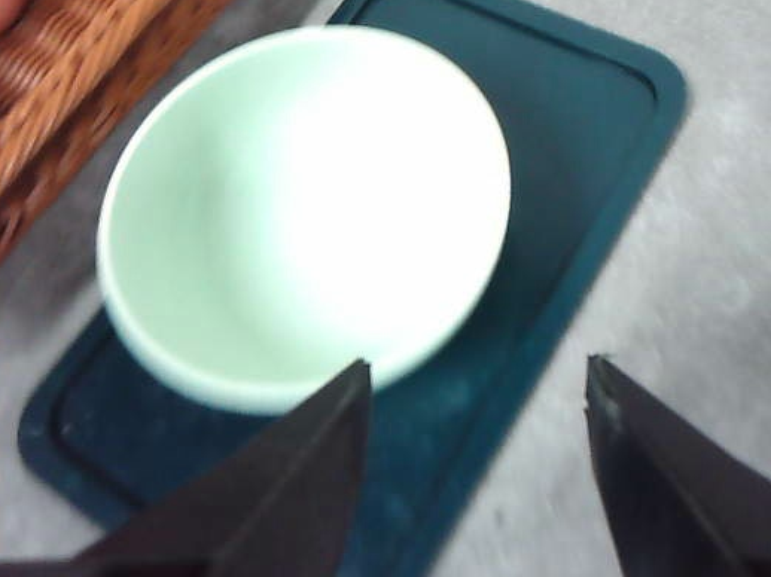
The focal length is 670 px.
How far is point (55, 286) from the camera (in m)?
0.279
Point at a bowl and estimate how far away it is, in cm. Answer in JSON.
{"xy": [305, 216], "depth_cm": 26.8}
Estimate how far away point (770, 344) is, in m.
0.244
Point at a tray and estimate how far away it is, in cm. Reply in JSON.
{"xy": [587, 101], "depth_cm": 28.5}
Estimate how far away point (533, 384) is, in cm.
24.2
